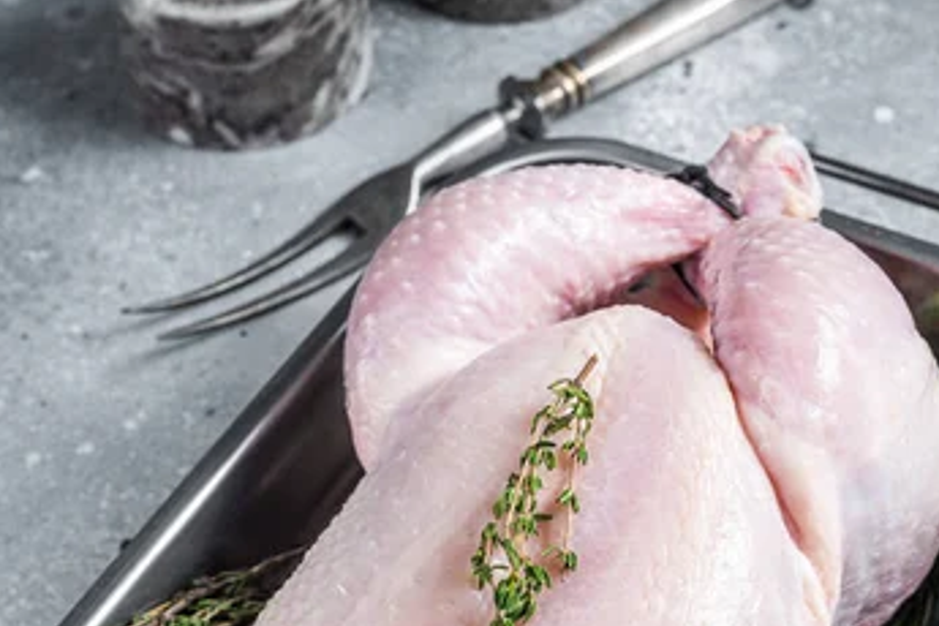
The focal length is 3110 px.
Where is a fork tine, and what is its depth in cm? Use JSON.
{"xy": [251, 270], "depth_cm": 95.2}
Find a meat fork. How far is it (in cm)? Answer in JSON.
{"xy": [518, 121], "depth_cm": 94.8}
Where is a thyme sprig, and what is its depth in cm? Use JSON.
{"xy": [529, 513], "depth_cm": 71.4}
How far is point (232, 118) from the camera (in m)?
0.994
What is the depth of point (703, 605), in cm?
71.5
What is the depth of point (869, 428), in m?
0.750
